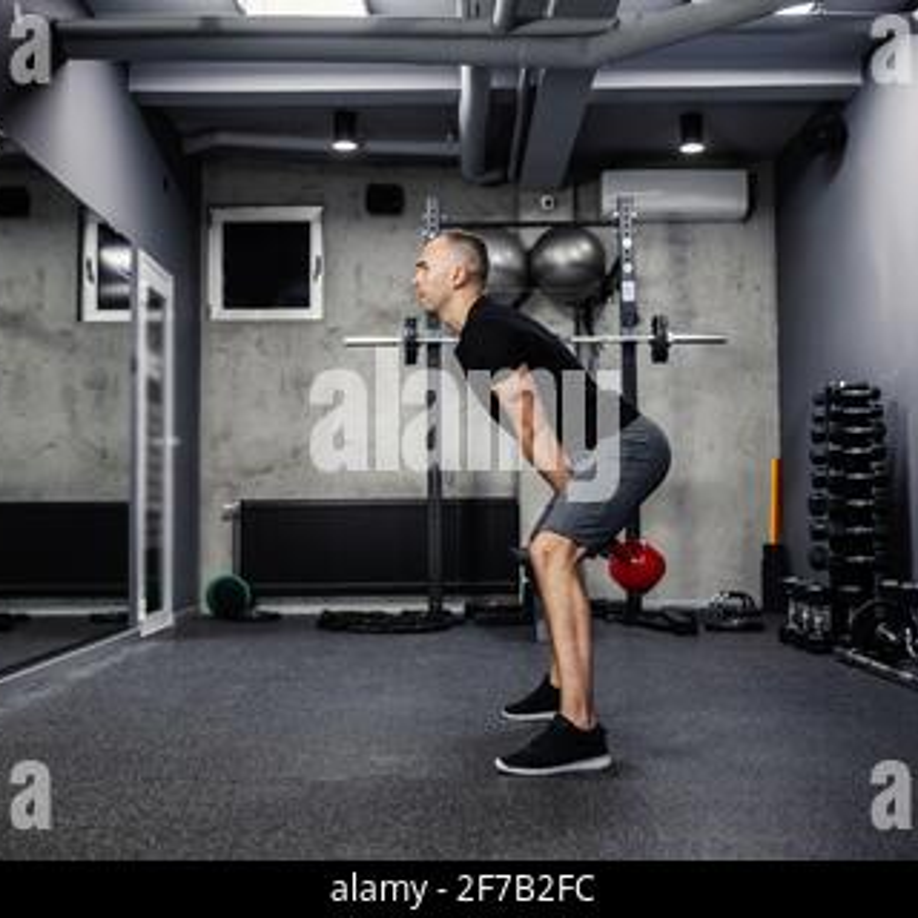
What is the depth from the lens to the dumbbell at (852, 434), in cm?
418.4
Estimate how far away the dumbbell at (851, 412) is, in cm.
420.7
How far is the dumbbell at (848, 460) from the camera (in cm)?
415.2
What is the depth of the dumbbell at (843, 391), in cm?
421.1
